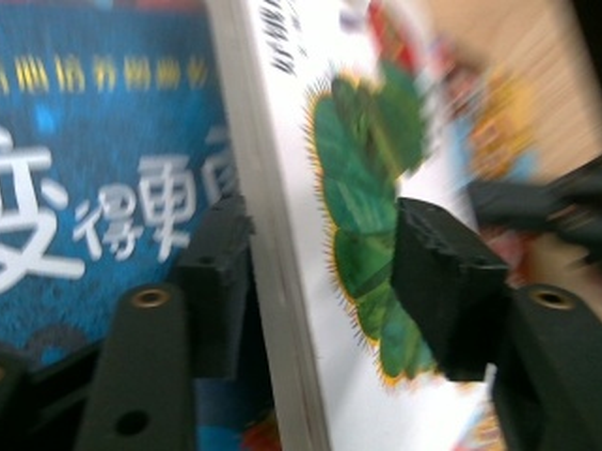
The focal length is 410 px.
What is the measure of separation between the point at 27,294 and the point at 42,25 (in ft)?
0.24

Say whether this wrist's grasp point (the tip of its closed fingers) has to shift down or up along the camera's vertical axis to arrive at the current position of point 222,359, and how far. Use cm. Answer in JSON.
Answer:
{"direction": "down", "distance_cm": 2.5}

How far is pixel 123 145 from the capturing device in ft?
0.38

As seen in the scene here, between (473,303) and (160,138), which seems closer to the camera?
(473,303)

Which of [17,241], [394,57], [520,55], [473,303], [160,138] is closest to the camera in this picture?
[473,303]

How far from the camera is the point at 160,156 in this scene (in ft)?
0.40

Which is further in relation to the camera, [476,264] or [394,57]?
[394,57]

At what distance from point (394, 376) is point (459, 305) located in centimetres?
6.1

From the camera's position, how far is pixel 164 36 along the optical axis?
0.13m

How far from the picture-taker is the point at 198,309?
0.251 ft

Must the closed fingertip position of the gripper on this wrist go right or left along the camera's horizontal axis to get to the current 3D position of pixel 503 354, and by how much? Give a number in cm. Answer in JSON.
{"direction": "right", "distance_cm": 3.2}

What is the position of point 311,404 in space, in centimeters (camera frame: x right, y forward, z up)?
(0.2, 9.9, -4.4)

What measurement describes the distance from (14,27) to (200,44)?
5.2cm

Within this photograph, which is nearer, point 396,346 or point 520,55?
point 396,346

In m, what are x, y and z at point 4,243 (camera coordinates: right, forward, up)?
(-0.074, 0.098, -0.004)

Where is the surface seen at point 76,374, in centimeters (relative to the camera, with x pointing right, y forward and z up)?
(-3.8, 6.8, -2.6)

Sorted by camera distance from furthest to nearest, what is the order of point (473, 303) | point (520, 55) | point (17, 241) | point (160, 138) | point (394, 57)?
1. point (520, 55)
2. point (394, 57)
3. point (160, 138)
4. point (17, 241)
5. point (473, 303)

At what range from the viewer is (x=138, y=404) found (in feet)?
0.16

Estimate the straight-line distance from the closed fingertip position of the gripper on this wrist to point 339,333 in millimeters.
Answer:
27

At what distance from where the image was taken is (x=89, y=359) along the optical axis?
0.228 ft

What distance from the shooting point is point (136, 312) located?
0.220 ft

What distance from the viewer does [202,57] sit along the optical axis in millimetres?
133

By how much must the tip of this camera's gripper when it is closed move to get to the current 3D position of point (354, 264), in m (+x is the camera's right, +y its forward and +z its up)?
(0.011, 0.010, -0.009)

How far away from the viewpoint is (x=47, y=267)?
0.338 ft

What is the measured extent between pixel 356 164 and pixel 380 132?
28mm

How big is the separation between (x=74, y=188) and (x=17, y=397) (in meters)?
0.07

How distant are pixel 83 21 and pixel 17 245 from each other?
0.217 feet
